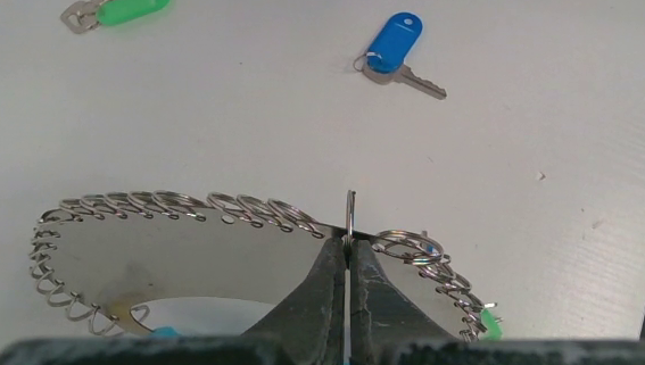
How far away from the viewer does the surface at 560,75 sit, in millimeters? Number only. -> 290
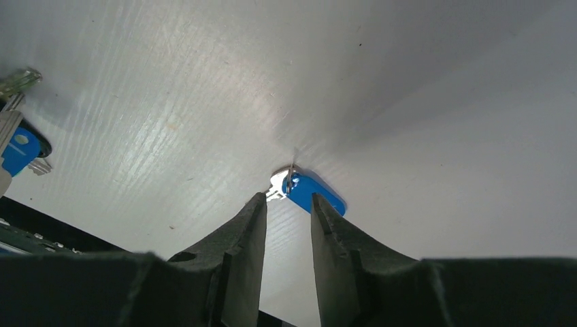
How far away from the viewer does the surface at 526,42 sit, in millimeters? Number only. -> 112
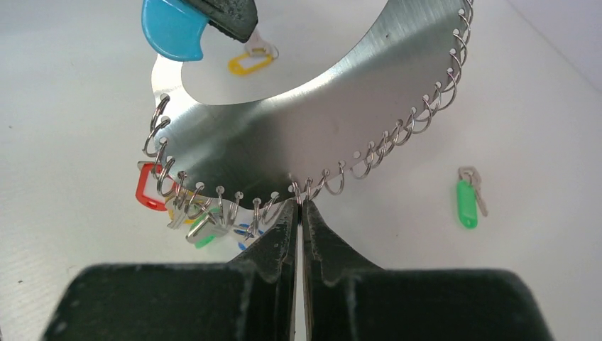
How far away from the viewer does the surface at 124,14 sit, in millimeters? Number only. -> 293
